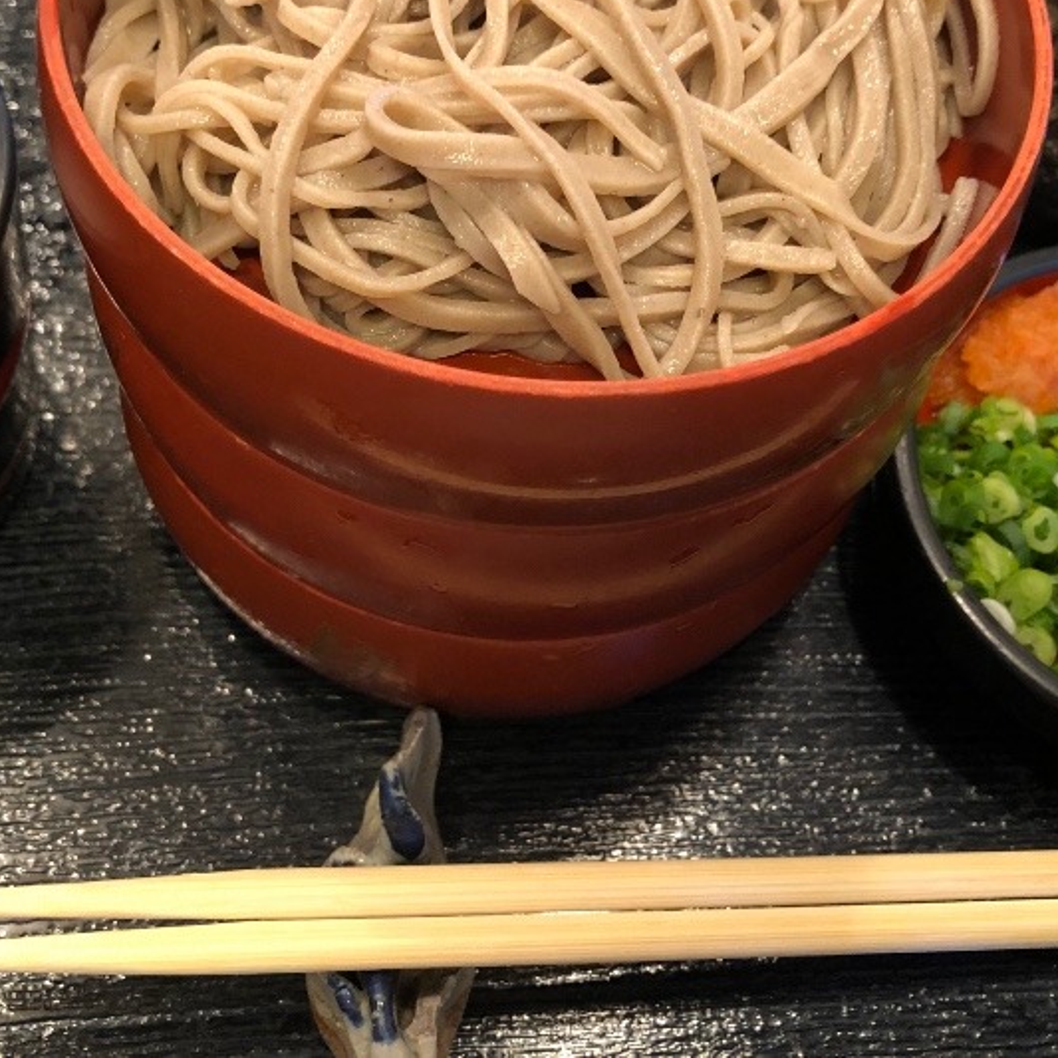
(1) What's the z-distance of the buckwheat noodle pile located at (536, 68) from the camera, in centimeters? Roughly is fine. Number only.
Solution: 24
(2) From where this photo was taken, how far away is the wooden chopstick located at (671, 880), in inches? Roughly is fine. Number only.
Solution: 10
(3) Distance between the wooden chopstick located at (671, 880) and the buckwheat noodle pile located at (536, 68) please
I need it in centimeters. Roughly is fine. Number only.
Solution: 11
